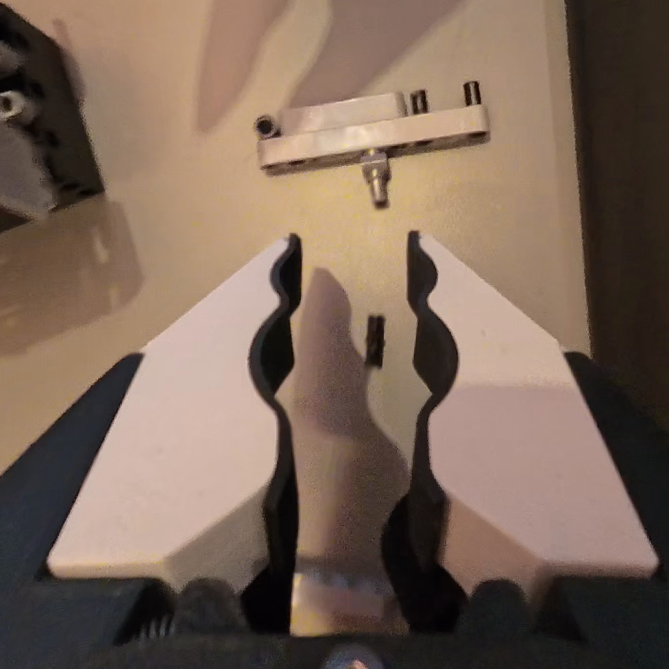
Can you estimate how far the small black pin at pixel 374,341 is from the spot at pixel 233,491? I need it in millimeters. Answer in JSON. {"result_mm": 100}
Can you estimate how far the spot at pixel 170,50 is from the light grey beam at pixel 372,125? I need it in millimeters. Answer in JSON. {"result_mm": 76}
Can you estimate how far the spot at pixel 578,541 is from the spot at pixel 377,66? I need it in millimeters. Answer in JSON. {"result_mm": 152}
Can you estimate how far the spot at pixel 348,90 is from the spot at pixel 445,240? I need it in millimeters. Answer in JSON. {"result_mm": 58}
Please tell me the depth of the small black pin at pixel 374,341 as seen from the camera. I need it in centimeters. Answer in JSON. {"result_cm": 16.8}
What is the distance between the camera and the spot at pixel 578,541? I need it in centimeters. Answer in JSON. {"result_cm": 6.5}
